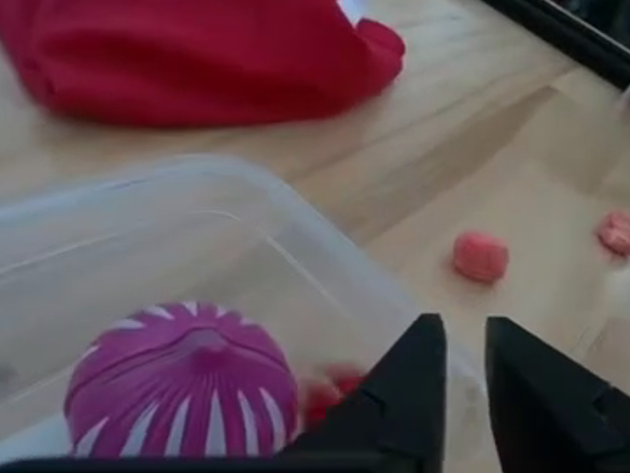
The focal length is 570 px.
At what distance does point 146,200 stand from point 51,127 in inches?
2.14

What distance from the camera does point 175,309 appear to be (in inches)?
6.07

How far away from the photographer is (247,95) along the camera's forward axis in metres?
0.288

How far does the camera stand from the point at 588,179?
0.384 meters

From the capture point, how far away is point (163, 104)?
0.271 m

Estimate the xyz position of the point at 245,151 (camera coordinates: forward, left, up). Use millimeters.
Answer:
(286, 32, 41)

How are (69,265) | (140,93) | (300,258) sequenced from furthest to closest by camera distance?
1. (140,93)
2. (300,258)
3. (69,265)

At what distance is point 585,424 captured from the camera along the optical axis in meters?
0.060

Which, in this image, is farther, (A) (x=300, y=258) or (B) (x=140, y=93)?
(B) (x=140, y=93)

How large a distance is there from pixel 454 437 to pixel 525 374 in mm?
133

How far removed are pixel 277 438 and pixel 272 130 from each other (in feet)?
0.636

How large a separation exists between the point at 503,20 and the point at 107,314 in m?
0.552

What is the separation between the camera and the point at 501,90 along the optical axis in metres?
0.450

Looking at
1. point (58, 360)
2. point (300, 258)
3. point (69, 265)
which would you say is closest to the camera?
point (58, 360)

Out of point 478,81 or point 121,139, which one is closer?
point 121,139

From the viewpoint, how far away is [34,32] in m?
0.264

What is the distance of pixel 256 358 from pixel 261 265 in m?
0.087

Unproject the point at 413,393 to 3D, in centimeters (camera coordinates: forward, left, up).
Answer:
(7.2, -1.3, -2.0)

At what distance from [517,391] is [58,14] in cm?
26.1

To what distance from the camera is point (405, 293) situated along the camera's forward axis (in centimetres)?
24.4

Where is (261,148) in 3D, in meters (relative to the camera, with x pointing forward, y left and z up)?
(0.292, 0.025, 0.044)

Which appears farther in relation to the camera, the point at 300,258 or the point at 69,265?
the point at 300,258

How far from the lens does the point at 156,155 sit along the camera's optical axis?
0.265 m
